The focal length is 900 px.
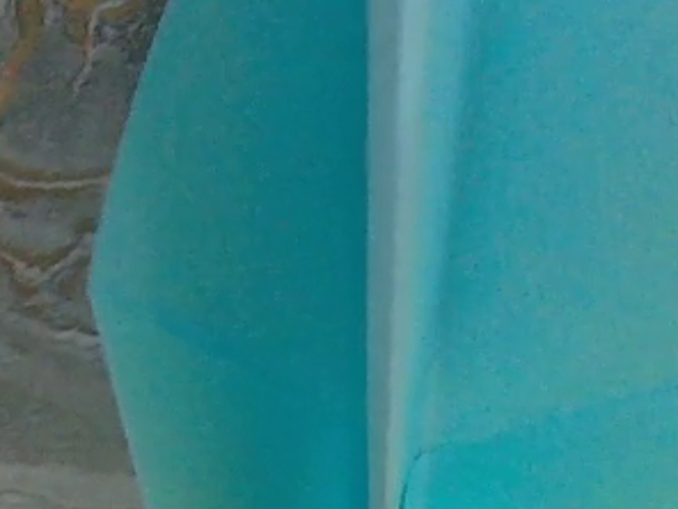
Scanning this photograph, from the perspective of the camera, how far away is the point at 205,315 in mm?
92

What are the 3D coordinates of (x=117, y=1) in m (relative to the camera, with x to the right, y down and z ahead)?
(-0.023, -0.027, 0.097)

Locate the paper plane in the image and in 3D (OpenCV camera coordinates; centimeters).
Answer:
[486,228], at (1.5, -0.3, 9.4)

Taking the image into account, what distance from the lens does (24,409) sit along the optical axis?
0.319ft

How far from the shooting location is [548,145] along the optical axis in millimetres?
94

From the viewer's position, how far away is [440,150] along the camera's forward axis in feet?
0.30

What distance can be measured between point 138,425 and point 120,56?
0.04 meters

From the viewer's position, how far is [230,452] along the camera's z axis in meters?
0.09

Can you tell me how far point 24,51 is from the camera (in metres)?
0.10

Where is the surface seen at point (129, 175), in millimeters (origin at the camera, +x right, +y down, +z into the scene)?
(-21, -8, 93)

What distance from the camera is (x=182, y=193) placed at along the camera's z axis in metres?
0.09

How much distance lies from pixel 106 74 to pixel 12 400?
36 mm

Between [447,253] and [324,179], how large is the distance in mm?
15

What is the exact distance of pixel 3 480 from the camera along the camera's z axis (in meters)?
0.10

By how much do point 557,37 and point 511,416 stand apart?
4.0cm
